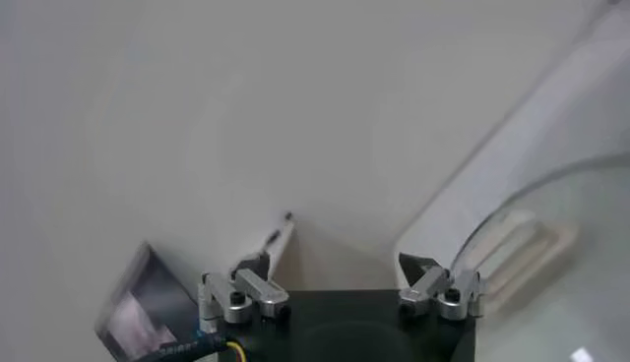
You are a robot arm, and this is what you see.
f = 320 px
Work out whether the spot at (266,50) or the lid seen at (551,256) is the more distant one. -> the spot at (266,50)
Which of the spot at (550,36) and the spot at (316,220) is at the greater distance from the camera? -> the spot at (316,220)
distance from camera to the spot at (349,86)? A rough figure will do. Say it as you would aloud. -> sixty-two centimetres
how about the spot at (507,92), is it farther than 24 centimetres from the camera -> yes
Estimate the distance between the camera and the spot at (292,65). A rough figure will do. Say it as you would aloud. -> sixty-two centimetres
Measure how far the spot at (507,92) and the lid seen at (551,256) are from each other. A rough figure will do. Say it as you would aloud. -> thirty-eight centimetres
